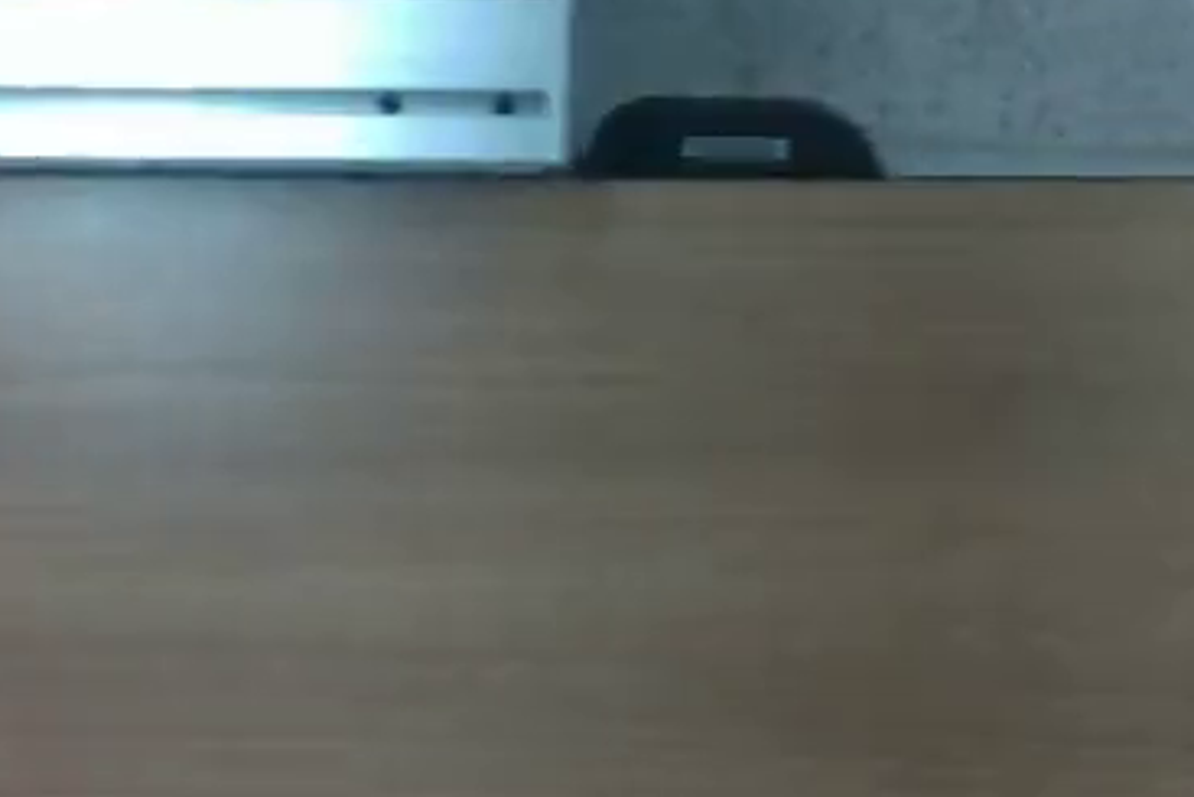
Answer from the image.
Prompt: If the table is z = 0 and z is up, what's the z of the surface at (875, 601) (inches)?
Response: 0.0 inches.

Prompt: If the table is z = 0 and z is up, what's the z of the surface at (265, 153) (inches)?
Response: 2.2 inches.

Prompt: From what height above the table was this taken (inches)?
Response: 22.2 inches.

